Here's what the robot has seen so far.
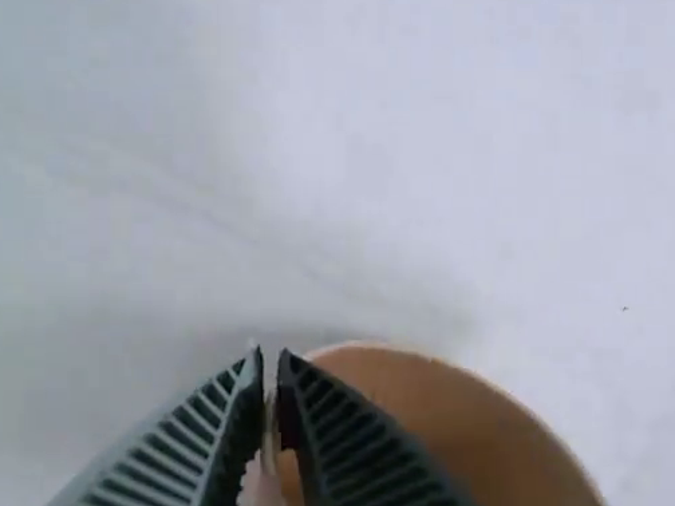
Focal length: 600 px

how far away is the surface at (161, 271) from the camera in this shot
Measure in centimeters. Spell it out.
Fifteen centimetres
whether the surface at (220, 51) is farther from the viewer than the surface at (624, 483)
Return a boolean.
False
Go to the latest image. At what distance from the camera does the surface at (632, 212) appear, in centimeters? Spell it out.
Fifteen centimetres
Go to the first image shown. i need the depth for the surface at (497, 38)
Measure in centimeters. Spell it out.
Fourteen centimetres
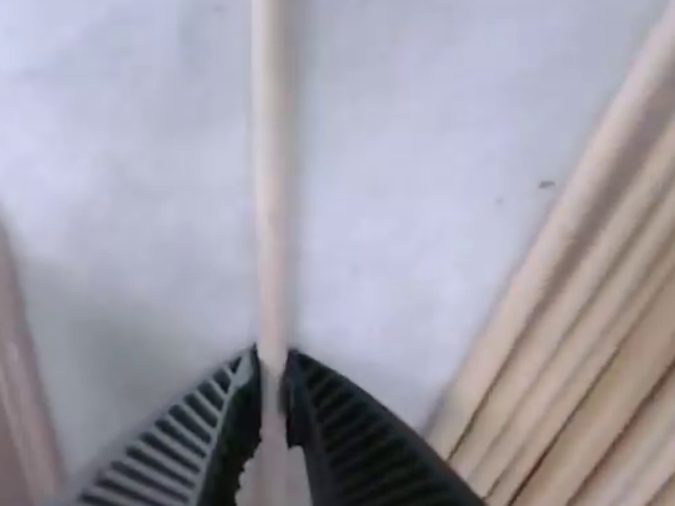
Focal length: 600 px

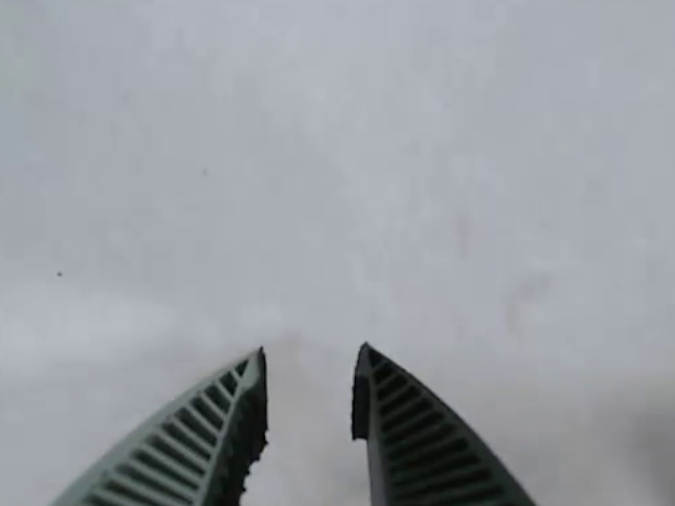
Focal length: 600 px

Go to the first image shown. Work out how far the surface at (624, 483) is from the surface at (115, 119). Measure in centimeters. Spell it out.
Seventeen centimetres
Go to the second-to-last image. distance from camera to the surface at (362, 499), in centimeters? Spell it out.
Nine centimetres
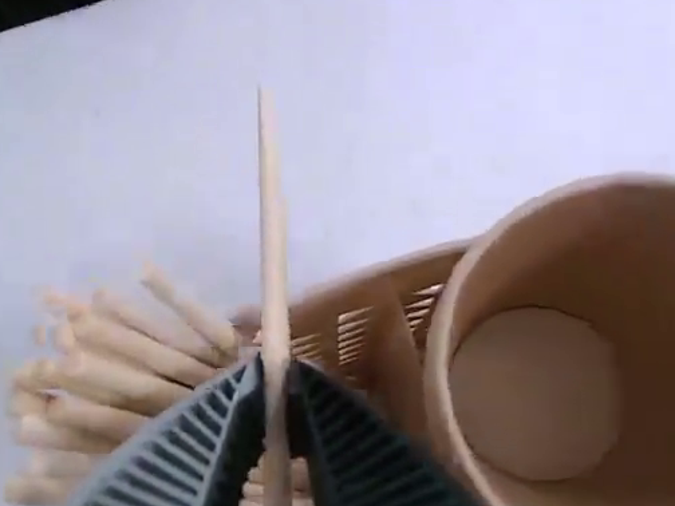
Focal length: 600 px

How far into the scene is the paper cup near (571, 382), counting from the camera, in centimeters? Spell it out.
Nineteen centimetres
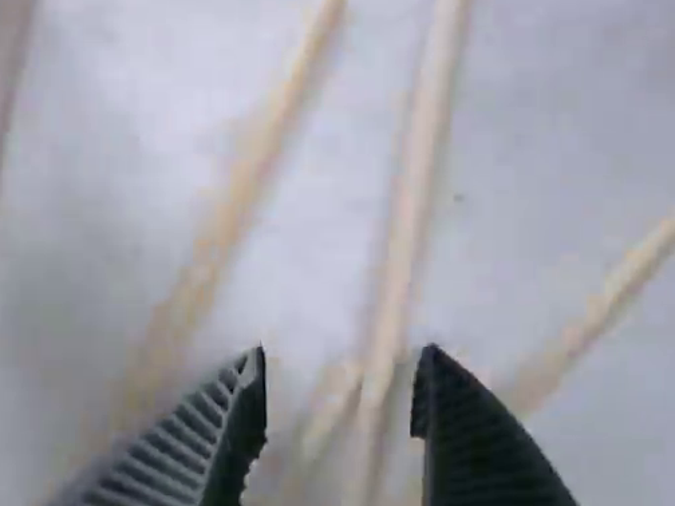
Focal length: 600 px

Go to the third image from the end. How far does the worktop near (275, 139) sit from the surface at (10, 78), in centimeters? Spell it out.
Six centimetres
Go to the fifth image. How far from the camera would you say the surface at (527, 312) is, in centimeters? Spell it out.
Thirteen centimetres
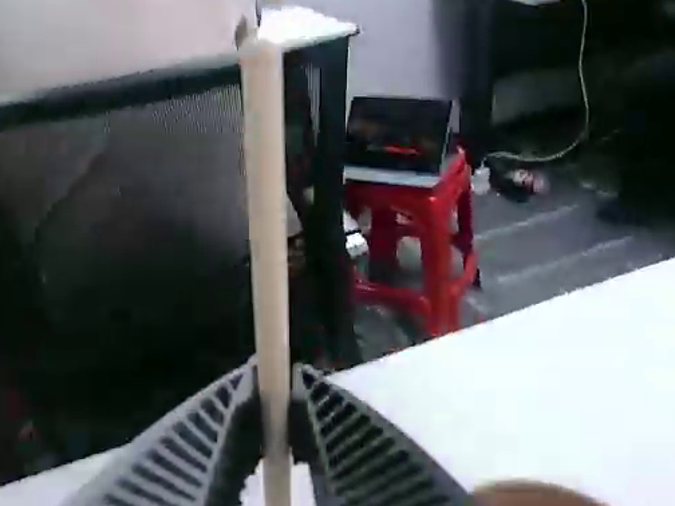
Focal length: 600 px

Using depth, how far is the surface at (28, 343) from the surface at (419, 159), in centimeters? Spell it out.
One hundred seven centimetres
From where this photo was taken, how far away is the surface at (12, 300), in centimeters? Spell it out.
Sixty-eight centimetres
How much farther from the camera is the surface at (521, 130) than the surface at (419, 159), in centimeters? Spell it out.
One hundred two centimetres
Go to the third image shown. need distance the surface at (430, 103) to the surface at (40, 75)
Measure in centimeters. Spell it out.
Eight centimetres
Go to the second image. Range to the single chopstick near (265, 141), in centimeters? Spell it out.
Eleven centimetres
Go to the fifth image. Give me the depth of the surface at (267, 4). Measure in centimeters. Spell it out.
Eleven centimetres
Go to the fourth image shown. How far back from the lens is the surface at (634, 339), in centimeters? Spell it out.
Seventeen centimetres
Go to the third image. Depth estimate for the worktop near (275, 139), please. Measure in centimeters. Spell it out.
Thirteen centimetres
